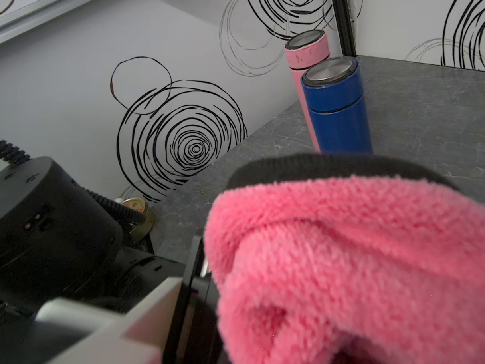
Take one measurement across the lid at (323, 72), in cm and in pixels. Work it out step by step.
True size ≈ 5.9 cm
Endpoints: (302, 80), (357, 62)
Apparent size = √((357 − 302)² + (80 − 62)²) = 58 px
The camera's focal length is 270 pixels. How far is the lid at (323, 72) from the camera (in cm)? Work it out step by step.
Depth = focal length × true size / apparent size = 270 × 5.9 / 58 = 27.5 cm
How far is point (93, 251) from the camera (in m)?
0.148
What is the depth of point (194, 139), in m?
0.683
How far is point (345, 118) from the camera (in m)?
0.287
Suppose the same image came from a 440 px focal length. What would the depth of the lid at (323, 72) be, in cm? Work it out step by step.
Depth = focal length × true size / apparent size = 440 × 5.9 / 58 = 44.8 cm
